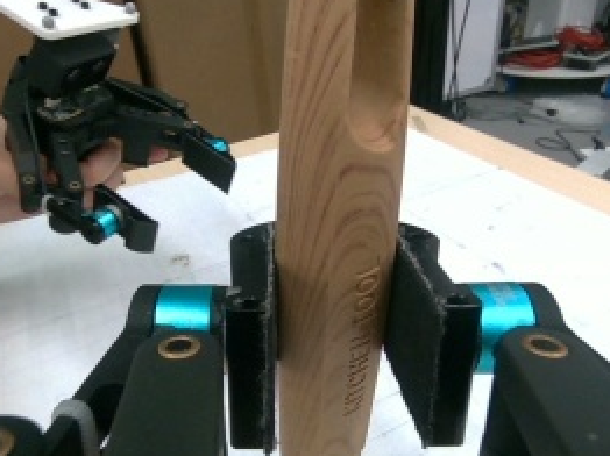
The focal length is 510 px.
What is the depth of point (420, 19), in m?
1.346
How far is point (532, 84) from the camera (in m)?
2.766
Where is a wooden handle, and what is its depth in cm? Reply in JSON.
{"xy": [350, 8], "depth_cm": 7.2}
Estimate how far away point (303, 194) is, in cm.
8.4
